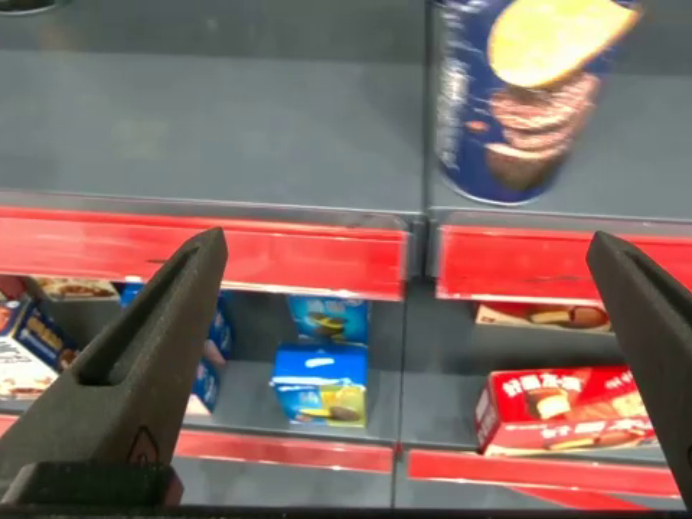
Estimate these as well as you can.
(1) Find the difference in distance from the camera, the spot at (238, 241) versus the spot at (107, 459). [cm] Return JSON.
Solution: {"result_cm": 18.0}
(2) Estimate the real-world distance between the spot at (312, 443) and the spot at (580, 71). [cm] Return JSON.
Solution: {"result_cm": 48.7}
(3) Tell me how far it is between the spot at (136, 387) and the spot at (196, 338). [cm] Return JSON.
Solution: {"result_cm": 2.7}
